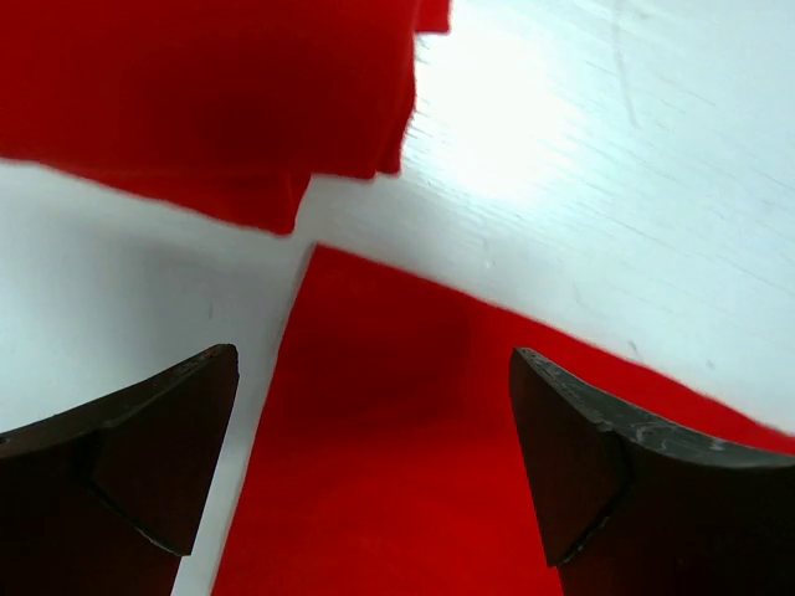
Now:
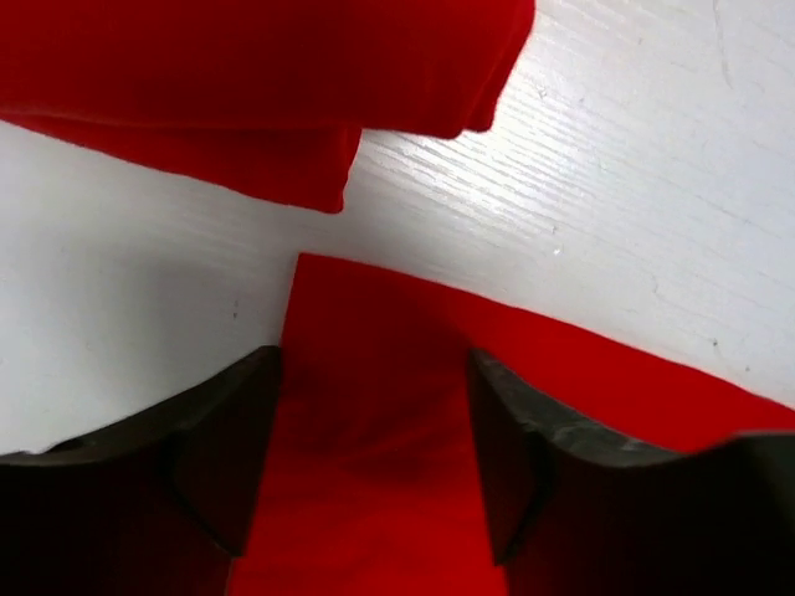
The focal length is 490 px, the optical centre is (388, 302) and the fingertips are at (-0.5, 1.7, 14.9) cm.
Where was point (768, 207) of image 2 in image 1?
[673, 228]
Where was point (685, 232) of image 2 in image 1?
[601, 248]
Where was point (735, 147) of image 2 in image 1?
[642, 177]
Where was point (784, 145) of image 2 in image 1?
[685, 177]
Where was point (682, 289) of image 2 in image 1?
[602, 297]
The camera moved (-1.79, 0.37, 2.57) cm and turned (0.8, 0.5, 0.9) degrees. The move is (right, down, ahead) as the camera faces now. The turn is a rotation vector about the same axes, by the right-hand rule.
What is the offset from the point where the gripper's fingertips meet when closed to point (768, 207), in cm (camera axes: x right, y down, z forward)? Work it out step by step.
In image 1: (673, 228)
Lens distortion: small
Without the rotation = (673, 228) rotated by (-0.8, -0.5, -0.9) degrees = (666, 231)
Parallax in x = 666 − 768 = -102 px
Pixels from centre = 666 − 388 = 278 px
Depth = (focal length × move right − pixels from centre × move ahead) ÷ parallax = (490 × (-1.79) − 278 × 2.57) ÷ (-102) = (-877.1 − 714.46) ÷ (-102) = -1591.56 ÷ (-102) = 15.6 cm
Right of the camera ≈ 12.3 cm
Down from the camera ≈ -3.1 cm
From the fingertips = (right, down, depth) − fingertips = (12.3, -3.1, 15.6) − (-0.5, 1.7, 14.9) = (12.8, -4.8, 0.7) cm
Between the fingers? no
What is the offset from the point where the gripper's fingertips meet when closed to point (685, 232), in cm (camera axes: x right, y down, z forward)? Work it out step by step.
In image 1: (601, 248)
Lens distortion: small
Without the rotation = (601, 248) rotated by (-0.8, -0.5, -0.9) degrees = (595, 252)
Parallax in x = 595 − 685 = -90 px
Pixels from centre = 595 − 388 = 207 px
Depth = (focal length × move right − pixels from centre × move ahead) ÷ parallax = (490 × (-1.79) − 207 × 2.57) ÷ (-90) = (-877.1 − 531.99) ÷ (-90) = -1409.09 ÷ (-90) = 15.7 cm
Right of the camera = (x − centre x) × depth ÷ focal length = (685 − 388) × 15.7 ÷ 490 = 9.5 cm
Down from the camera = (y − centre y) × depth ÷ focal length = (232 − 302) × 15.7 ÷ 490 = -2.2 cm
From the fingertips = (right, down, depth) − fingertips = (9.5, -2.2, 15.7) − (-0.5, 1.7, 14.9) = (10.0, -3.9, 0.8) cm
Between the fingers? no
